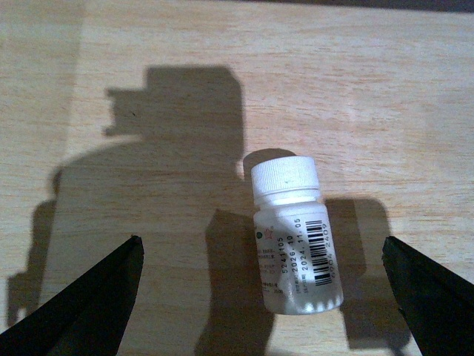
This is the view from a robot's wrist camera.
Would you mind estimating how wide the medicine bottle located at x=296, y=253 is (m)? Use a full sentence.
The physical width of the medicine bottle located at x=296, y=253 comes out to 0.028 metres.
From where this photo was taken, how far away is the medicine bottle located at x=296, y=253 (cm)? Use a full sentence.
The estimated depth of the medicine bottle located at x=296, y=253 from the camera is 10.4 centimetres.
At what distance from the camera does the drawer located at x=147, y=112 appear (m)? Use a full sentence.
Along the camera's viewing axis, the drawer located at x=147, y=112 is 0.143 metres out.
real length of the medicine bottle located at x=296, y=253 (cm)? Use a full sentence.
Along its longest axis, the medicine bottle located at x=296, y=253 measures 5.6 centimetres.
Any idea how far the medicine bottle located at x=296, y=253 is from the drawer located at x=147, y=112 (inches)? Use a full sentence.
The distance of the medicine bottle located at x=296, y=253 from the drawer located at x=147, y=112 is about 3.7 inches.
